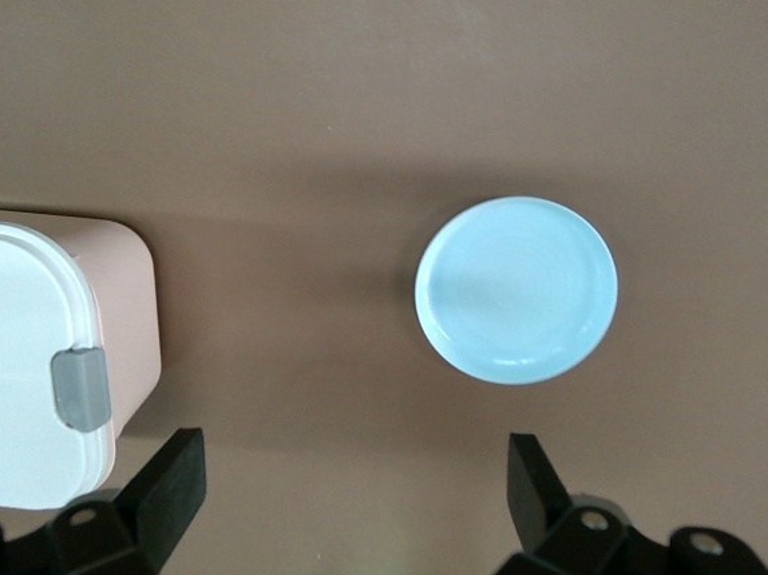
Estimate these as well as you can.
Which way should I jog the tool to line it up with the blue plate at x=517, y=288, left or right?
Right.
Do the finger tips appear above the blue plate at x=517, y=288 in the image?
No.
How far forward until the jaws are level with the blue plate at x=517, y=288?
12.9 in.
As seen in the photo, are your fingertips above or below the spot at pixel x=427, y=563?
Above.
